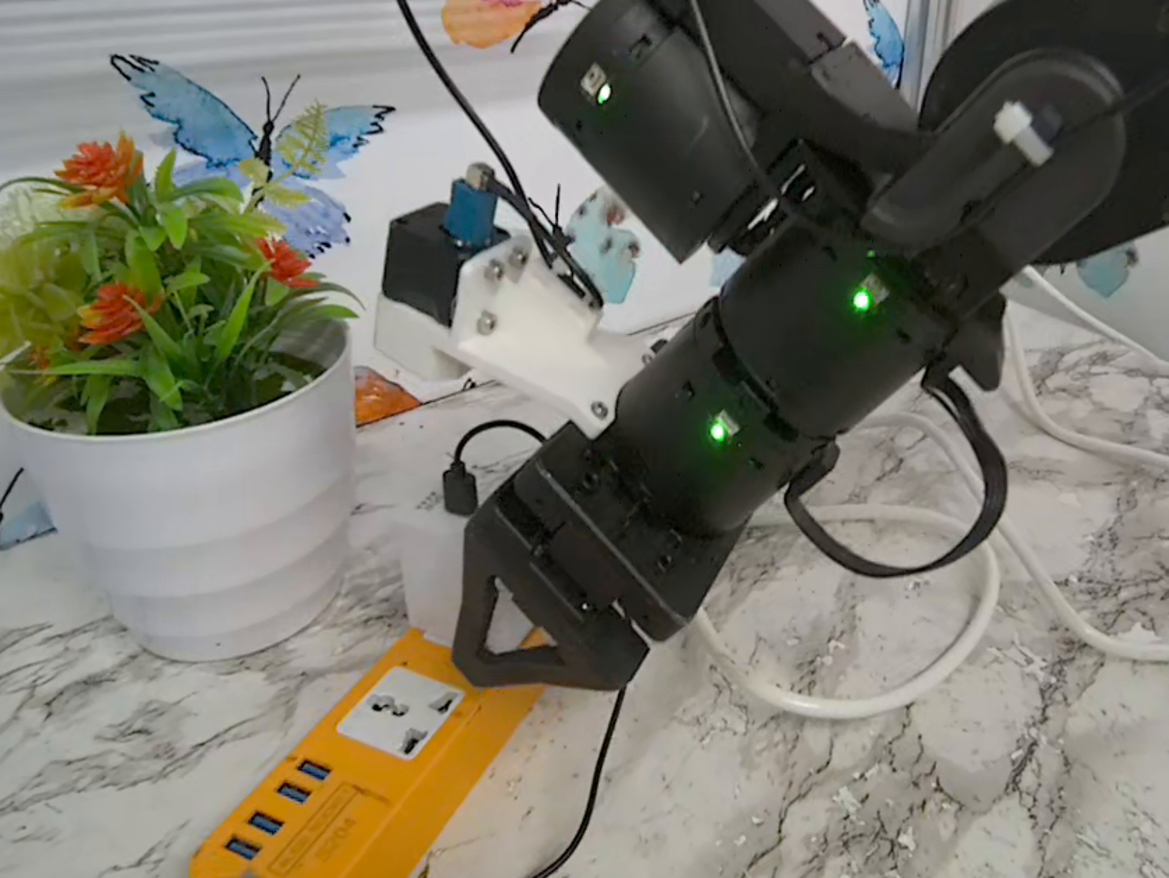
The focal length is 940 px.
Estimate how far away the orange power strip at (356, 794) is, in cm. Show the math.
Real size ≈ 5.7 cm
Edges: (296, 748), (430, 851)
Apparent size = sqrt((430 - 296)^2 + (851 - 748)^2) = 169 px
Distance from the camera = focal length * real size / apparent size = 940 * 5.7 / 169 = 31.7 cm
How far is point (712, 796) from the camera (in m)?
0.353
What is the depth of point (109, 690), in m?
0.381
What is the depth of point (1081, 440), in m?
0.581
